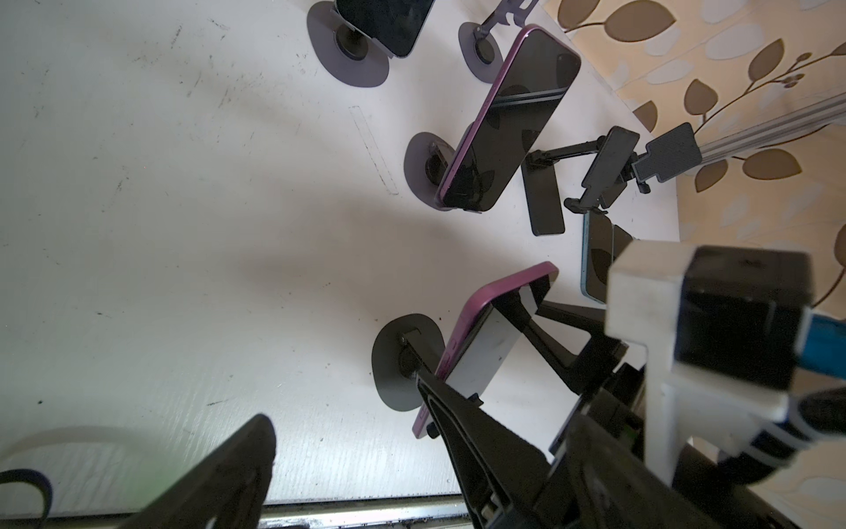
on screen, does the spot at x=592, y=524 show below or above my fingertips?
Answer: Below
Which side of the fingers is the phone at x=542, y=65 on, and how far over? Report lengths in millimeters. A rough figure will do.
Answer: Right: 96 millimeters
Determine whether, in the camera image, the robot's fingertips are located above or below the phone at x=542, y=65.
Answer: Below
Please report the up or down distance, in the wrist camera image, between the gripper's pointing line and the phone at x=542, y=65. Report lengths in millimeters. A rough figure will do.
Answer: Up: 114 millimeters
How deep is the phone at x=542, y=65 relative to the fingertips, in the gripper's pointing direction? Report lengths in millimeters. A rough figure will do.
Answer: 206 millimeters
